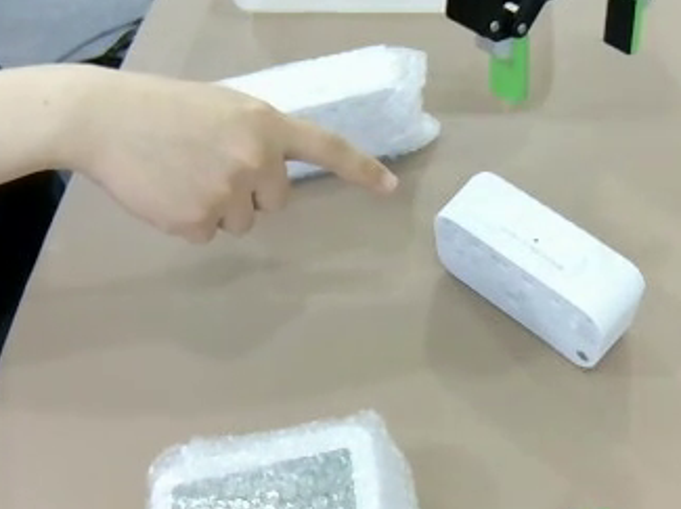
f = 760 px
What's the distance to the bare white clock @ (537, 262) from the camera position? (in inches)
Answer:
17.6 in
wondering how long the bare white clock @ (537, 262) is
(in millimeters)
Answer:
137 mm
